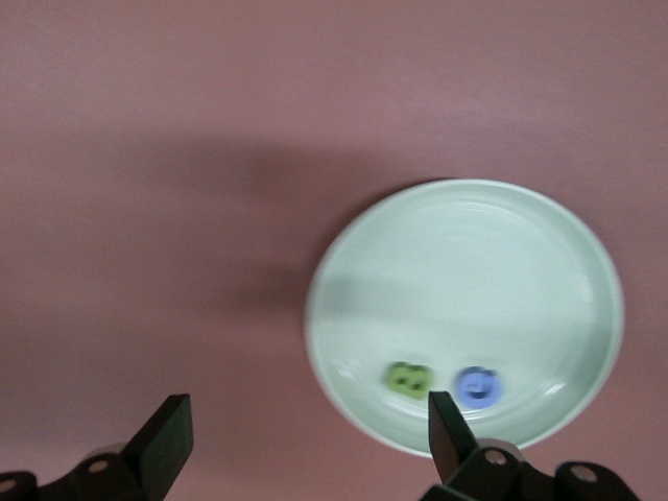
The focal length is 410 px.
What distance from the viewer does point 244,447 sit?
0.33 metres

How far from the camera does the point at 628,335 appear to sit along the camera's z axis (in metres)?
0.27

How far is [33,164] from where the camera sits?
28.5 centimetres

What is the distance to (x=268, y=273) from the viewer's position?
289 millimetres

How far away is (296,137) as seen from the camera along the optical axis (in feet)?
0.86

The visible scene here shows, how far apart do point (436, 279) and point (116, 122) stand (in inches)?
9.53

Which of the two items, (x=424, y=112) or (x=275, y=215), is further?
(x=275, y=215)

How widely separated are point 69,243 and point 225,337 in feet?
0.45

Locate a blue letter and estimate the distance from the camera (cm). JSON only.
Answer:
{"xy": [479, 385], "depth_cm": 28.6}

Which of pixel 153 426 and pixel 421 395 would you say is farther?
pixel 421 395

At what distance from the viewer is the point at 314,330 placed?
0.891 ft

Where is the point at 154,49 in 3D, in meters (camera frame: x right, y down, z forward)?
(-0.117, -0.131, 0.258)

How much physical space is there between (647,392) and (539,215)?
0.520 ft

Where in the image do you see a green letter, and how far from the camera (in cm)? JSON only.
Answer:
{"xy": [409, 379], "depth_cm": 29.0}

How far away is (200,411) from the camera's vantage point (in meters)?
0.32

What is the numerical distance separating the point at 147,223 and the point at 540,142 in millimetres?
269

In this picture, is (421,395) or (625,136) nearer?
(625,136)

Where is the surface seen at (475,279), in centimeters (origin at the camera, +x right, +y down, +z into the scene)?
(9.3, 1.8, 27.1)

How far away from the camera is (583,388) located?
10.37 inches
